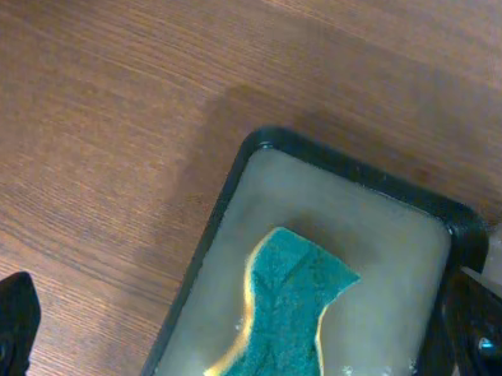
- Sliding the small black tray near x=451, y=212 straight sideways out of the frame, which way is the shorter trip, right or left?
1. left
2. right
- 2.
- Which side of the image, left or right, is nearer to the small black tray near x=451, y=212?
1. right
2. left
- 1.
